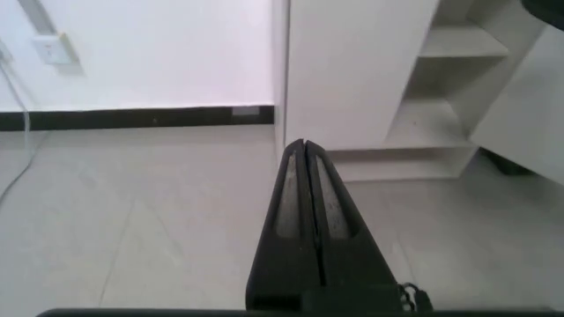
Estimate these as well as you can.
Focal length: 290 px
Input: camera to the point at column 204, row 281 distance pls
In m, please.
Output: 0.438
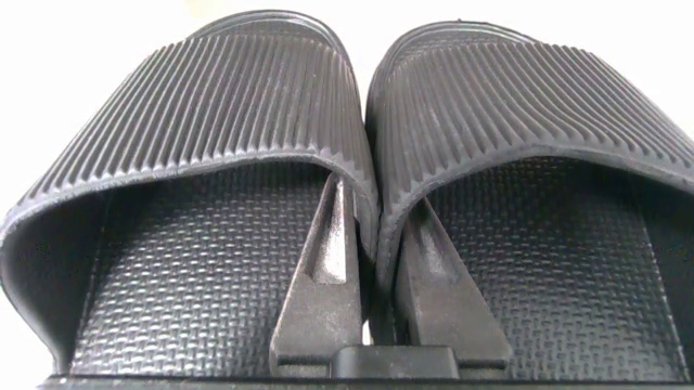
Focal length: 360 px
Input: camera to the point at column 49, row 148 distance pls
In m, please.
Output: 0.222
